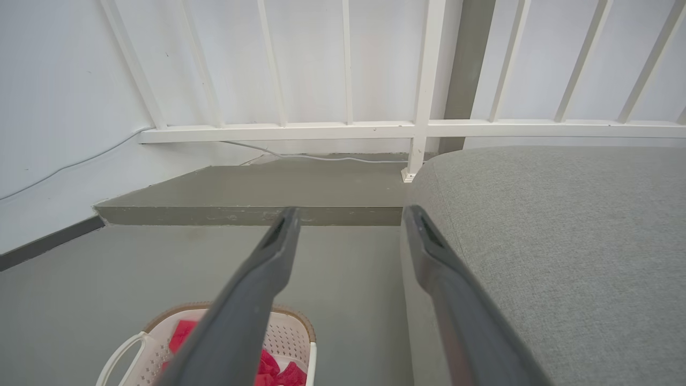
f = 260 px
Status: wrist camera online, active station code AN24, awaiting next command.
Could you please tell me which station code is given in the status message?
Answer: The active station code is AN24.
How far is the surface at x=580, y=221 from me, looking through this camera? (in centimeters)
Answer: ~27.0 cm.
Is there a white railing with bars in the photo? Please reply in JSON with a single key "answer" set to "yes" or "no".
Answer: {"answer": "yes"}
Depth of the surface at x=197, y=21 from the viewer? (in centimeters)
Answer: ~78.6 cm.
When you look at this photo, can you tell me which of the two, the surface at x=276, y=203 or the basket @ x=289, y=332, is positioned farther away from the camera that took it?
Answer: The surface at x=276, y=203.
need distance the surface at x=180, y=243 to the basket @ x=289, y=332
(in centimeters)
Answer: ~51.8 cm.
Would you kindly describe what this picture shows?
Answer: The view past two dark gripper fingers shows a grey floor with a light-coloured basket containing red fabric, a large grey upholstered surface on the right, and a white railing in front of a pale wall.
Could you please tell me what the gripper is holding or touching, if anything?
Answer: The gripper does not appear to be holding anything.
